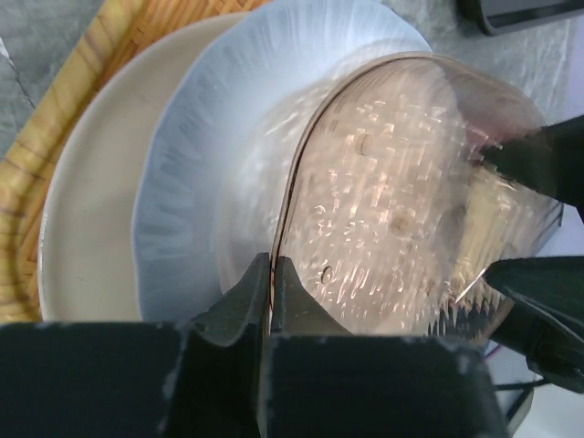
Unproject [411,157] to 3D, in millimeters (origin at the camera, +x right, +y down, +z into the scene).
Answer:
(63, -33, 186)

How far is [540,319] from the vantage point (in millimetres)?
401

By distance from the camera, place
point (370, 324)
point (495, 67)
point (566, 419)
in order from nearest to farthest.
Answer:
point (370, 324) < point (495, 67) < point (566, 419)

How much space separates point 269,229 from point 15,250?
86 millimetres

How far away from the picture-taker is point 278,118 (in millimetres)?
130

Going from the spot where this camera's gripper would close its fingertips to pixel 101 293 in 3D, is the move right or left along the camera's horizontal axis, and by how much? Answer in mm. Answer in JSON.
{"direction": "left", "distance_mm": 62}

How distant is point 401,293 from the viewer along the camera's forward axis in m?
0.20

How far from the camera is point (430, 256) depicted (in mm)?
202

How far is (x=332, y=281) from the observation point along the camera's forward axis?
176 mm

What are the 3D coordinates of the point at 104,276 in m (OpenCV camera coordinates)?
(-0.066, 0.020, 0.127)

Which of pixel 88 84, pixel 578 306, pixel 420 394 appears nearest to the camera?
pixel 420 394

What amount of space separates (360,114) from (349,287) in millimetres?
85

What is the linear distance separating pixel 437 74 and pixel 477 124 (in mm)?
43

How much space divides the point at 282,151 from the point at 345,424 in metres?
0.12

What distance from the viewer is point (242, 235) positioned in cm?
13.1

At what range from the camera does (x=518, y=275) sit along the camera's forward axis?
0.463 feet

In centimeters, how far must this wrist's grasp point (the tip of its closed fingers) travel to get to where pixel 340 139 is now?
6.1

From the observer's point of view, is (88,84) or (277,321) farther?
(88,84)

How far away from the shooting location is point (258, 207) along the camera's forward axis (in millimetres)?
134

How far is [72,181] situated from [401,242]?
0.513 feet

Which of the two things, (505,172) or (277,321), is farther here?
(505,172)

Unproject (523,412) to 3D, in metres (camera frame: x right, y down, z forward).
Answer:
(0.509, 0.420, 0.774)

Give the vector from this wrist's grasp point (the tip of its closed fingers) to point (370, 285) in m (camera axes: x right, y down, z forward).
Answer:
(0.048, 0.016, 0.039)

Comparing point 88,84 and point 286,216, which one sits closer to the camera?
point 88,84

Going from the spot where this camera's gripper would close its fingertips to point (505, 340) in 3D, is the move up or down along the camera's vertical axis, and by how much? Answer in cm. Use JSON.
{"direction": "down", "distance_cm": 12.6}

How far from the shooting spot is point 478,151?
0.20 metres

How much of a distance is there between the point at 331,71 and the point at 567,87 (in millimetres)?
521
